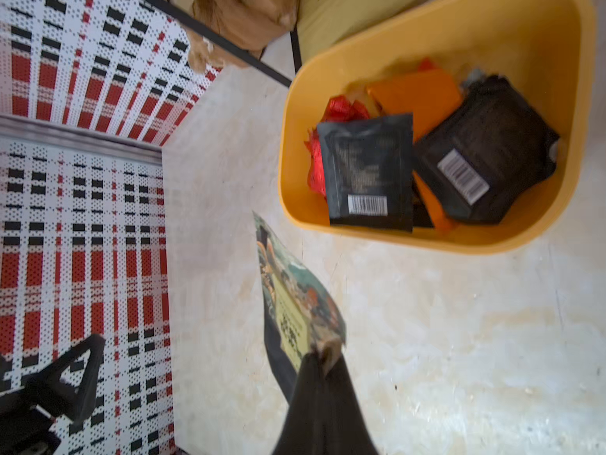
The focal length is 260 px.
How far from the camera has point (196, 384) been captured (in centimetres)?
57.0

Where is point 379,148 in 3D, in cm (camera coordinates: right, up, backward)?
(6.1, 5.8, -20.2)

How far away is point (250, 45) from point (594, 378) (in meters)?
0.490

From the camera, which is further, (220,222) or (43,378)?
(220,222)

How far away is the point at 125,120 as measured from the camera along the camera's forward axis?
674mm

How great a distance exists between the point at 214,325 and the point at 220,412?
0.467 ft

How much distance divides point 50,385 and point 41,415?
26mm

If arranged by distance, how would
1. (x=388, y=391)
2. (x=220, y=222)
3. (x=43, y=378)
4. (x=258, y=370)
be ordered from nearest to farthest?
(x=388, y=391), (x=43, y=378), (x=258, y=370), (x=220, y=222)

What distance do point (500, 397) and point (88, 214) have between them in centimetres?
85.5

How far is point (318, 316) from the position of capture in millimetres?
96

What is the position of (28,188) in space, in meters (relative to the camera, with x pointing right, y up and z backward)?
(-0.607, 0.082, -0.621)

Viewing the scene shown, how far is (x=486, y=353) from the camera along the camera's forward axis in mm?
206

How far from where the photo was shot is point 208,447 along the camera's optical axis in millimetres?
517

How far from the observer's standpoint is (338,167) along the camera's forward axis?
230 mm

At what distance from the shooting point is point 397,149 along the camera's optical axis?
0.195m

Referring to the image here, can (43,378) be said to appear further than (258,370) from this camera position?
No

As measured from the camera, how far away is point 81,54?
0.504 m

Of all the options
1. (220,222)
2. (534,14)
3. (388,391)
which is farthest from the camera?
(220,222)

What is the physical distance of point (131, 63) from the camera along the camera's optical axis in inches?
21.00

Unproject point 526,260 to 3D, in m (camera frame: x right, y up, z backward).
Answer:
(0.172, -0.024, -0.190)

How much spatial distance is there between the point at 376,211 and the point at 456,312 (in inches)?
4.32

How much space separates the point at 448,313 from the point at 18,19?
716 mm
